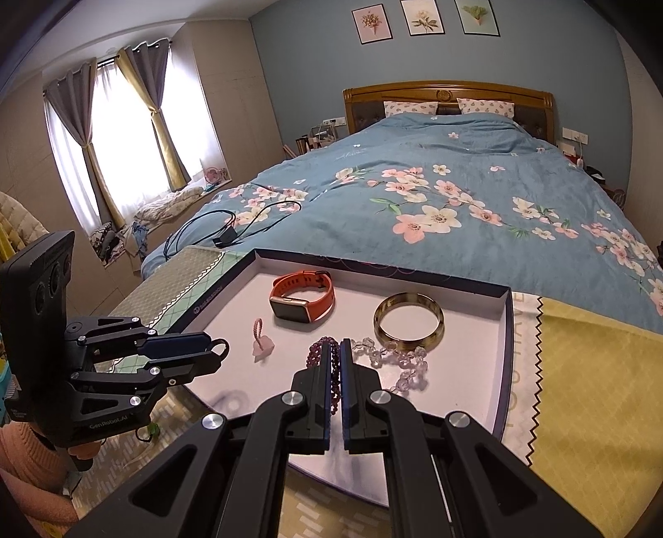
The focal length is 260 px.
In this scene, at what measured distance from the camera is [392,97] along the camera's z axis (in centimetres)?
160.9

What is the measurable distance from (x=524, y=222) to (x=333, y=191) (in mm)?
483

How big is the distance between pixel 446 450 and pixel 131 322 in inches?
8.81

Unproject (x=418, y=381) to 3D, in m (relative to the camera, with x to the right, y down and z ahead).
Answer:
(0.063, 0.070, 0.171)

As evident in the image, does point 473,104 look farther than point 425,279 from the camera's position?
Yes

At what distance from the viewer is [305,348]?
21.7 centimetres

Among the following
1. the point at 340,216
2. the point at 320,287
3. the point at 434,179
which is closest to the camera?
the point at 320,287

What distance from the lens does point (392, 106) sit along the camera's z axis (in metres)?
1.59

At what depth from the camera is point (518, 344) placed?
0.551 ft

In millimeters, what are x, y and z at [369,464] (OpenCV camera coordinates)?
(24, 113, 132)

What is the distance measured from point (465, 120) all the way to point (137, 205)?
2.79m

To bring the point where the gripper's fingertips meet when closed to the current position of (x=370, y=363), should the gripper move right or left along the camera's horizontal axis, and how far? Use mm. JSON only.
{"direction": "right", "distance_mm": 29}

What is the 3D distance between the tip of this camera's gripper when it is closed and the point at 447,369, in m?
0.10

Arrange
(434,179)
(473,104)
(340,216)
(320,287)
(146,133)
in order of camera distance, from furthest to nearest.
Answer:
(146,133)
(473,104)
(434,179)
(340,216)
(320,287)

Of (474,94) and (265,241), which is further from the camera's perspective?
(474,94)

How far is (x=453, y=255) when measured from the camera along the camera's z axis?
0.38 metres

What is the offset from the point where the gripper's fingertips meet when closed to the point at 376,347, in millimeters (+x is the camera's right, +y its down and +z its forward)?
(35, 13, 73)

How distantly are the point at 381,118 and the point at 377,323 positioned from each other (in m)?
2.13

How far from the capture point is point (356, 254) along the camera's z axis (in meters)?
0.45

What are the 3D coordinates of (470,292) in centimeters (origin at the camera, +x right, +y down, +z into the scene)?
(12.1, 0.5, 20.1)

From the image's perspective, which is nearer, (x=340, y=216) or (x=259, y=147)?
(x=340, y=216)

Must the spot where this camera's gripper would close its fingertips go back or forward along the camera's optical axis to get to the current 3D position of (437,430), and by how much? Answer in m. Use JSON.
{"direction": "back", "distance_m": 0.062}

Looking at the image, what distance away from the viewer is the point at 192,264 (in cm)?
39.6

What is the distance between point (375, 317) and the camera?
21.7 centimetres

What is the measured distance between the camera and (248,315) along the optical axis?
26.4 cm

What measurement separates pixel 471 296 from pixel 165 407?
12.01 inches

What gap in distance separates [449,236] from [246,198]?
0.81 m
